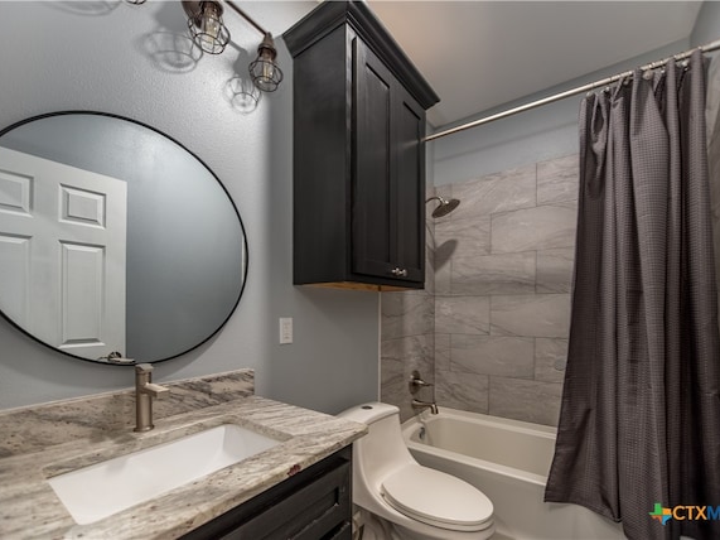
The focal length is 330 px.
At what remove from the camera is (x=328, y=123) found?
1.28 m

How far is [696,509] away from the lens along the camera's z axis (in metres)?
1.28

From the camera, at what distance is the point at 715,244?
4.71ft

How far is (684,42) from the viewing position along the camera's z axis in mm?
1811

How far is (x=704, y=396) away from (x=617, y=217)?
76 centimetres

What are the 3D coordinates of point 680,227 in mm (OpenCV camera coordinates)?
(1292, -170, 1353)

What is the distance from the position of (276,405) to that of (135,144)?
3.05 ft

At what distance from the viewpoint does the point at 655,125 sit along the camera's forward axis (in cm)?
141

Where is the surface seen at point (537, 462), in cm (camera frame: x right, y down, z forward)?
(106, 115, 199)

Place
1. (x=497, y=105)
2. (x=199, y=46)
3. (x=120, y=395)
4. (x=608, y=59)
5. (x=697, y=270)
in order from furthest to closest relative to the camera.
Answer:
(x=497, y=105) → (x=608, y=59) → (x=697, y=270) → (x=199, y=46) → (x=120, y=395)

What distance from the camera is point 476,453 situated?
7.22 feet

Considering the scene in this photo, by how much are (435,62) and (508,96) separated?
2.21 feet

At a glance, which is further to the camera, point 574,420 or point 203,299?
point 574,420

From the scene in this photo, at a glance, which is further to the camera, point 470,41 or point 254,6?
point 470,41

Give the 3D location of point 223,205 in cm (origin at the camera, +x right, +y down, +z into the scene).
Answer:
(-49, -23, 117)

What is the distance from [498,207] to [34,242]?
237cm

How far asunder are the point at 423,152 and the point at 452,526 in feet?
5.29

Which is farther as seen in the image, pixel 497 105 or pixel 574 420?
pixel 497 105

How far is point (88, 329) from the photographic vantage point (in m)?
0.85

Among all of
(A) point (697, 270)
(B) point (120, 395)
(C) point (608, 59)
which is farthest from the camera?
(C) point (608, 59)

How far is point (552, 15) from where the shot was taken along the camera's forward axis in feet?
5.33

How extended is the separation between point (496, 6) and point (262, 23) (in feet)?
3.60

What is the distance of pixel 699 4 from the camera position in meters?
1.57
